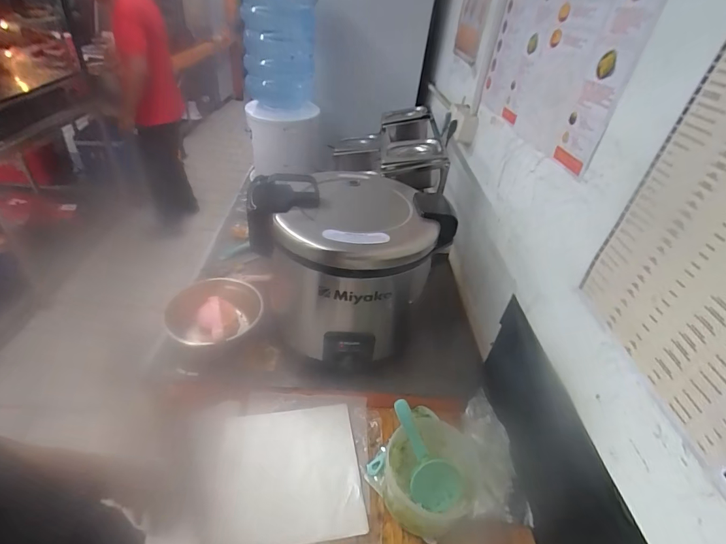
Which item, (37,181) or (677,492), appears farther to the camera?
(37,181)

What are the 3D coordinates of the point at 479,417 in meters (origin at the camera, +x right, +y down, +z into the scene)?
(0.235, 0.295, 0.780)

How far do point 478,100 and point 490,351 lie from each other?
704 millimetres

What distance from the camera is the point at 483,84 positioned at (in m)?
1.026

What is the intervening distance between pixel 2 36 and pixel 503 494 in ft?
7.855

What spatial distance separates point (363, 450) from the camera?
2.580ft

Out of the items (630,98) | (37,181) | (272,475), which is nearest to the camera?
(630,98)

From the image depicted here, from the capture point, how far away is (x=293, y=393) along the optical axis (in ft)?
2.783

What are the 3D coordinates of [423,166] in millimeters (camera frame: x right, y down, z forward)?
(152, -267, 935)

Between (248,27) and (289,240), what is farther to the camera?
(248,27)

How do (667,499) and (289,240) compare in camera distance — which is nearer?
(667,499)

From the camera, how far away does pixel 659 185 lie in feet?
1.601

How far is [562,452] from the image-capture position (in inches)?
28.32

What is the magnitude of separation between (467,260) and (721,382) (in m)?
0.671

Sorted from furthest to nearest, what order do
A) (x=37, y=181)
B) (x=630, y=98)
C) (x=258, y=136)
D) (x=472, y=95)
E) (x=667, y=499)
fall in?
(x=37, y=181)
(x=258, y=136)
(x=472, y=95)
(x=630, y=98)
(x=667, y=499)

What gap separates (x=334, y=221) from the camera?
2.544 ft

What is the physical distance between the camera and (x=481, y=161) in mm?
1048

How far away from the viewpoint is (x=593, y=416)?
22.77 inches

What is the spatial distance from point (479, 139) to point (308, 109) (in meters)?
0.617

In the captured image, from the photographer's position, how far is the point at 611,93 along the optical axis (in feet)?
1.867

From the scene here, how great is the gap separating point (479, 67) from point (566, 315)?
0.757m

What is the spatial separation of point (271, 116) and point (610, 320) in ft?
3.864

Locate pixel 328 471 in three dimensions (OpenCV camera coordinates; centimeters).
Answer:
(-7.2, 40.4, 77.1)
